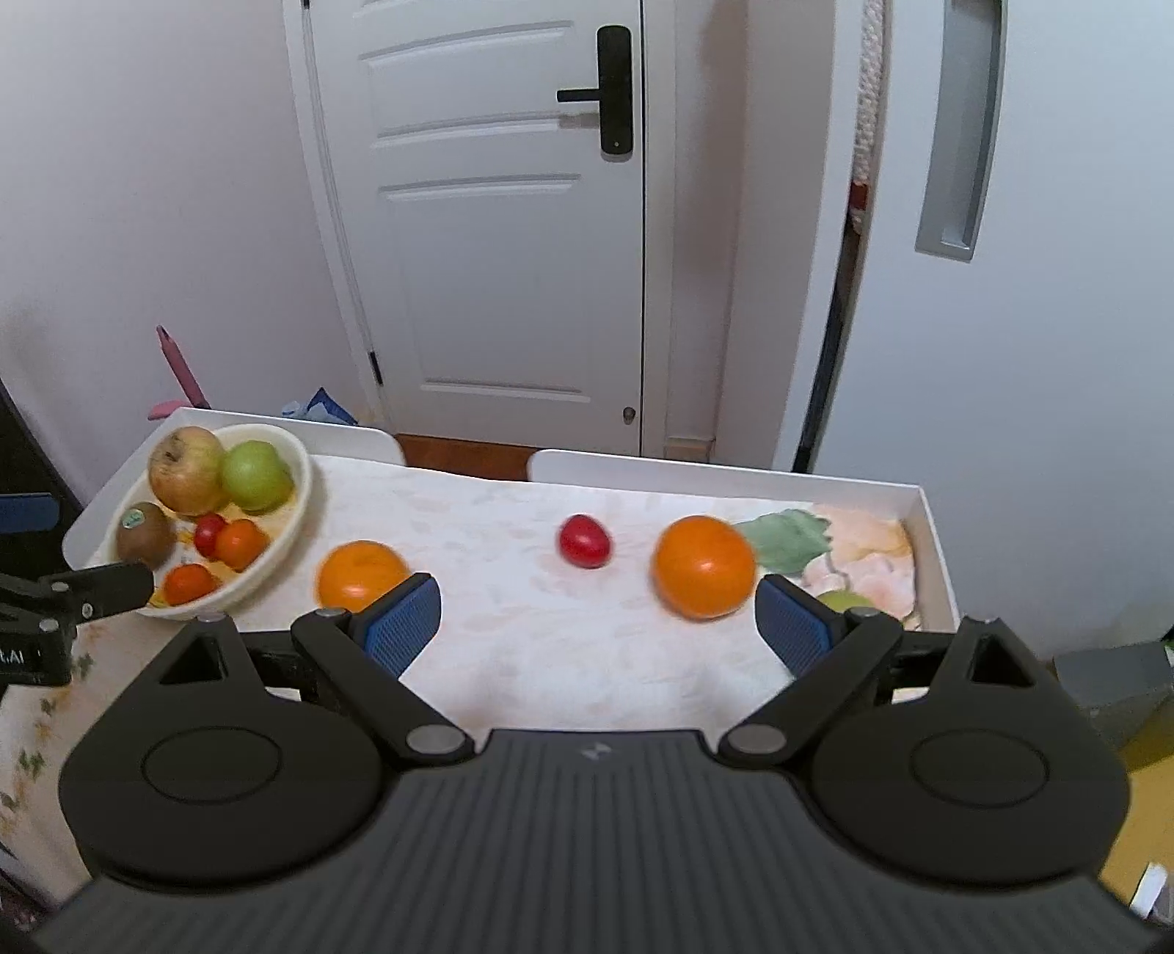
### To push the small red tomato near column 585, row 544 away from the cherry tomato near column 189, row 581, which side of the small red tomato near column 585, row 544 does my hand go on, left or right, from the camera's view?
left

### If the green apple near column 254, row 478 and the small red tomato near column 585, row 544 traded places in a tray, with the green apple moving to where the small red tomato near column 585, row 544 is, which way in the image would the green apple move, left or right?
right

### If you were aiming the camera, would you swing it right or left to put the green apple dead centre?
left

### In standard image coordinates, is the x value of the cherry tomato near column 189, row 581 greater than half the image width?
no

